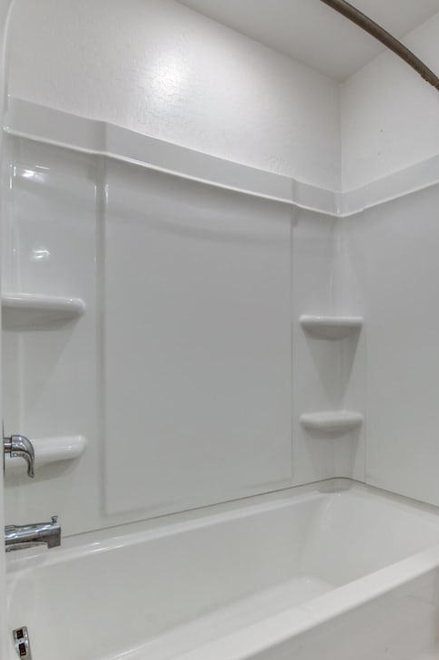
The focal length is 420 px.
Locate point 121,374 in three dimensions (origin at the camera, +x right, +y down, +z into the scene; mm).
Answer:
(-333, 155, 1466)

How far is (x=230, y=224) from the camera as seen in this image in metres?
1.72

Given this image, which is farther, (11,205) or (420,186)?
(420,186)

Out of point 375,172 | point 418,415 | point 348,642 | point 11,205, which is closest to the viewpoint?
point 348,642

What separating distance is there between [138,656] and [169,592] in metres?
0.19

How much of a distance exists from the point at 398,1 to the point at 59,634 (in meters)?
2.51

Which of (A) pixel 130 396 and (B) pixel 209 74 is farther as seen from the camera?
(B) pixel 209 74

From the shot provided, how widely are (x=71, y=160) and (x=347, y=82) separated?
1480 millimetres

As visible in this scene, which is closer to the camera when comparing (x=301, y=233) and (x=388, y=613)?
(x=388, y=613)

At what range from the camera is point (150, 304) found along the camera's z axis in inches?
60.4

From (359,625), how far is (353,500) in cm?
84

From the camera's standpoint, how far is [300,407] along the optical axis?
186cm

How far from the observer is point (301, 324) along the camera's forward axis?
1.88 m

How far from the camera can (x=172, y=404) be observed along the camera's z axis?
1.56m

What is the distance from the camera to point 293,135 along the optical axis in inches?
77.8

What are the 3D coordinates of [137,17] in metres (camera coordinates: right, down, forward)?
(-0.29, -1.13, 1.61)

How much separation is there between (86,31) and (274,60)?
845 millimetres

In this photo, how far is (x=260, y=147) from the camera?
187 cm

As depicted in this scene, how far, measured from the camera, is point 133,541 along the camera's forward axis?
1.40 meters

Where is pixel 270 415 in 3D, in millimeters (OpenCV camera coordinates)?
(224, 368, 1775)

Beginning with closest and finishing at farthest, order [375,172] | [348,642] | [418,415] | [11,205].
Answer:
[348,642], [11,205], [418,415], [375,172]

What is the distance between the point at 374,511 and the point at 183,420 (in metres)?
0.91

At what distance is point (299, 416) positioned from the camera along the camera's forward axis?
186 cm
